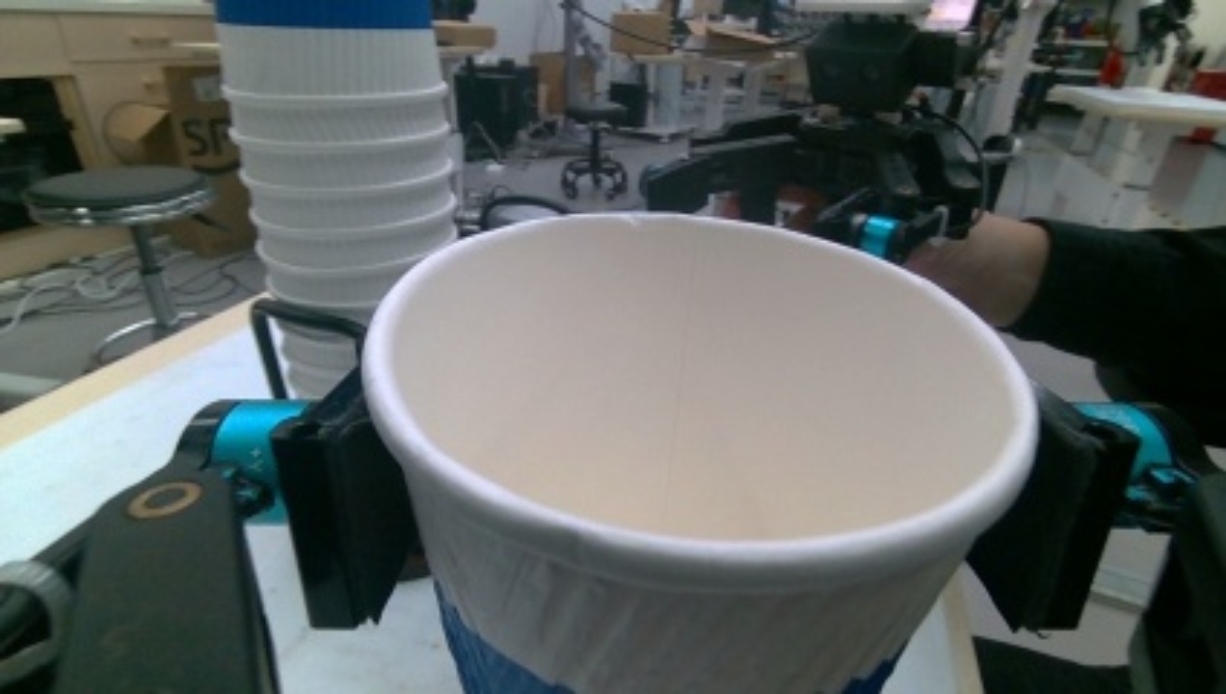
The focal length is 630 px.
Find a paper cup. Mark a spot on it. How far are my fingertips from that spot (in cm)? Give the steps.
Where the fingertips would meet: at (671, 381), depth: about 11.2 cm
Paper cup: at (704, 417), depth: about 10.3 cm
Ahead = object depth - fingertip depth = 10.3 - 11.2 = -0.9 cm
Right of the fingertips: about 0.5 cm
Down from the fingertips: about 0.5 cm
Total distance = sqrt(ahead^2 + right^2 + down^2) = sqrt((-0.9)^2 + 0.5^2 + 0.5^2) = 1.1 cm
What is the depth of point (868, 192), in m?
0.23
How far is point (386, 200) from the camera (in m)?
0.23
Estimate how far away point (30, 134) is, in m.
2.04
